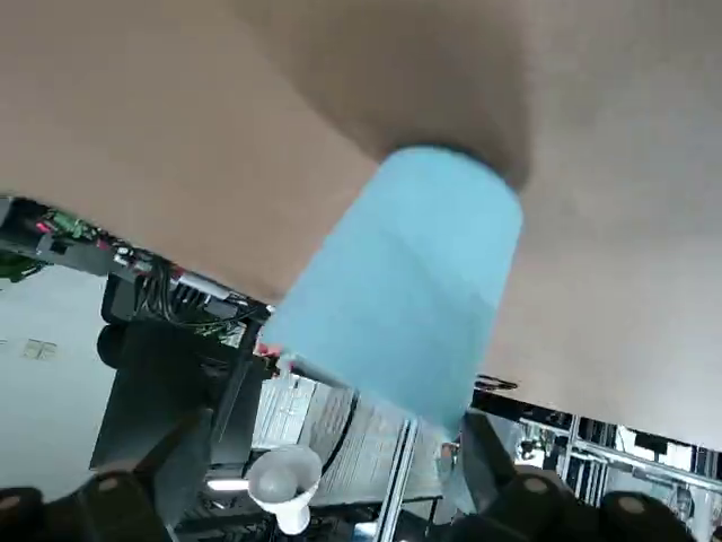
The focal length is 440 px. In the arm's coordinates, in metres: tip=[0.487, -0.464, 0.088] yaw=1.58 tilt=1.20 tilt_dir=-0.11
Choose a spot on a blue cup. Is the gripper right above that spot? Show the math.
Blue cup: at (406, 272)
Spot straight below the gripper: (415, 174)
Gap right in the image ≈ 0.007 m (measured parallel to the ground, though from here the point appears left of the landing spot)
Gap up in the image ≈ 0.040 m (measured parallel to the ground, though from here the point appears below the landing spot)
Image right, in the arm's axes = (cos(yaw), sin(yaw)) = (cos(1.58), sin(1.58)) = (-0.009, 1.000)
Image up, in the arm's axes = (-sin(yaw), cos(yaw)) = (-1.000, -0.009)
Move = gap right · image right + gap up · image up = 0.007 · (-0.009, 1.000) + 0.040 · (-1.000, -0.009) = (-0.040, 0.007) m
Goal = tip + move = (0.487, -0.464) + (-0.040, 0.007) = (0.447, -0.457) m
Distance to move = √((-0.040)² + 0.007²) = 0.041 m
Lined up (within 0.02 m)? 0.041 ≥ 0.02, so no
